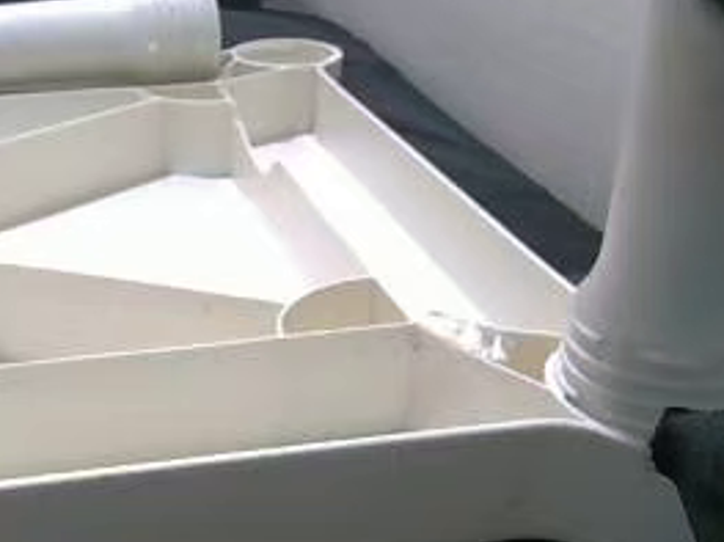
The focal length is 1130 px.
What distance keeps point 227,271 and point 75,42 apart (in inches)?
5.60

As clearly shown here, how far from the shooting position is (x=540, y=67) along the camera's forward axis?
0.552 metres

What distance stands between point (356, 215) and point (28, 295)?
167 mm

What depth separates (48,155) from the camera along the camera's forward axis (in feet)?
1.428

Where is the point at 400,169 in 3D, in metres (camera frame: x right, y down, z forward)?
(0.014, -0.038, 0.440)

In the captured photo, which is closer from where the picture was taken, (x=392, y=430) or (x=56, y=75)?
(x=392, y=430)

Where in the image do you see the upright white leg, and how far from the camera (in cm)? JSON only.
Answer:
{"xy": [703, 240], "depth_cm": 24.8}

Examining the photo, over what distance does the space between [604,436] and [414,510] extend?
46 millimetres

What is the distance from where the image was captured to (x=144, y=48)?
46.9cm

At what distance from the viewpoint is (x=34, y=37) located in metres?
0.470

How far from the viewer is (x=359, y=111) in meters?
0.476

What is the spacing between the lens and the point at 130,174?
458 millimetres

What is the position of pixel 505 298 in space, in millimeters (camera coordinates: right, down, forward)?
(45, 10, 360)

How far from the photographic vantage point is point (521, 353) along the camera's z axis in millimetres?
304

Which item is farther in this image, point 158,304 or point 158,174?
point 158,174

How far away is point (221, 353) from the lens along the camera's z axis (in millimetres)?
267

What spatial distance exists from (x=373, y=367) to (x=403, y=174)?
16.5 centimetres
